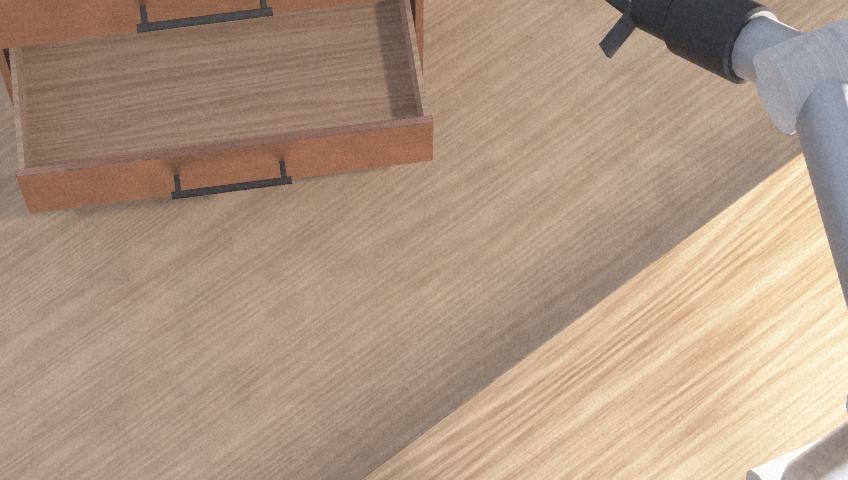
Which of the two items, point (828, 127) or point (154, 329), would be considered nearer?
point (828, 127)

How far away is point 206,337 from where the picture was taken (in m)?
3.247

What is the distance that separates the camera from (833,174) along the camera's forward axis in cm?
180.4

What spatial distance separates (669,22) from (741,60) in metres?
0.080

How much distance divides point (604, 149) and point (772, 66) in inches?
59.76

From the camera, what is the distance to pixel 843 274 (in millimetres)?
1769

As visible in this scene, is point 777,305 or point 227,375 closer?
point 777,305

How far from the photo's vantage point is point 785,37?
188.8 cm

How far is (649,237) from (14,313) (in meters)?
0.934

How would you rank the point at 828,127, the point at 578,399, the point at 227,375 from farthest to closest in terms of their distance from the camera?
the point at 227,375
the point at 578,399
the point at 828,127

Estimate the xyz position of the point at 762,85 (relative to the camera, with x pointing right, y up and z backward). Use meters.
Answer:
(0.286, 0.130, -1.899)

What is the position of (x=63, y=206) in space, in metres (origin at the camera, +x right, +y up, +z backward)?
(-0.506, 0.047, -3.159)

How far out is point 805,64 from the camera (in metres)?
1.851

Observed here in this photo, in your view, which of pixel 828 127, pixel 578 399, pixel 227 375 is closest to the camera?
pixel 828 127

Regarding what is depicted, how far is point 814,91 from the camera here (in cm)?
184.8

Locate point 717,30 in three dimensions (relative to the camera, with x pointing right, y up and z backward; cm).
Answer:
(25.0, 17.8, -191.6)

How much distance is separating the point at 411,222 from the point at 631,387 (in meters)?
1.082

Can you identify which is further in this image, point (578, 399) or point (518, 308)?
point (518, 308)

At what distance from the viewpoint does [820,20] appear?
3.472m

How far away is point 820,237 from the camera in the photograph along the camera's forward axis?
7.721 ft

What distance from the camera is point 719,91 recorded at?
3419 mm

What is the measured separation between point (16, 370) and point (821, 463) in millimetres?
1626

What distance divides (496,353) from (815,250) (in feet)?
3.134
